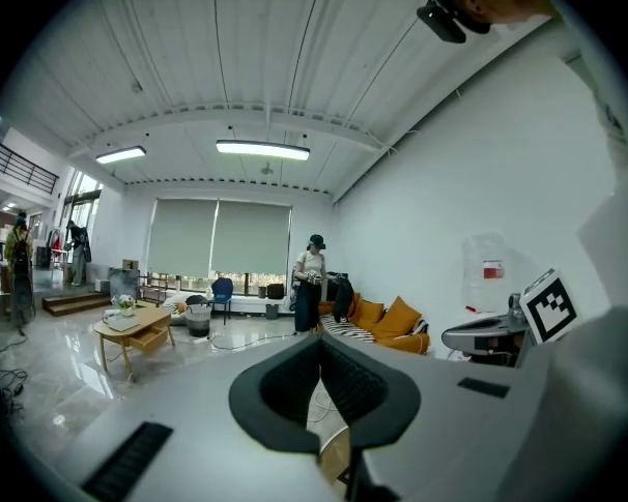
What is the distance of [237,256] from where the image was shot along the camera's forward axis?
3.169 m

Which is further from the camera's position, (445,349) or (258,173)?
(258,173)

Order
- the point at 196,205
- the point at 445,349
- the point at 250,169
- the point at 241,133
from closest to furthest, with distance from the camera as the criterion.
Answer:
the point at 445,349, the point at 241,133, the point at 250,169, the point at 196,205

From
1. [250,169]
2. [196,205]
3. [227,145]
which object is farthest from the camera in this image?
[196,205]

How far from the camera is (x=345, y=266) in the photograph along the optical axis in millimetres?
2959

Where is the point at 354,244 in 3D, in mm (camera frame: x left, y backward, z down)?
(-714, -2678, -111)

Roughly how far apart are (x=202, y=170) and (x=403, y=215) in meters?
3.502

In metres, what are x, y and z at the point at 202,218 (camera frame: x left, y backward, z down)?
(2.472, -3.050, -0.729)

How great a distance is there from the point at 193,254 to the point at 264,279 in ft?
5.566

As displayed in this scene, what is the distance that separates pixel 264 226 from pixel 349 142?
239.1cm

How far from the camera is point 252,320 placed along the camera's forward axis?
108.07 inches

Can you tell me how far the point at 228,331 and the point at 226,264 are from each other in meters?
1.487

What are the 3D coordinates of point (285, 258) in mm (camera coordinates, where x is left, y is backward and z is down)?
(626, -3402, 159)

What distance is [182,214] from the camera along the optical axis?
294.1 centimetres

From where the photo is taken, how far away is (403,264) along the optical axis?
5.107 ft

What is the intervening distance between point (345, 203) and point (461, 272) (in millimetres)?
2564

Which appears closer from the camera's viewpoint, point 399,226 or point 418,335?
point 418,335

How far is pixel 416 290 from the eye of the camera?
53.12 inches

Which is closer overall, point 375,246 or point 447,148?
point 447,148

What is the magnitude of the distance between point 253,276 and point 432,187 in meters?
3.374

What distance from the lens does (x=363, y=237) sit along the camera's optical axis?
2.414 m

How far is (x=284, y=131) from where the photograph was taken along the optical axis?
69.65 inches

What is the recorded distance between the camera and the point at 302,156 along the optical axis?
1.801m
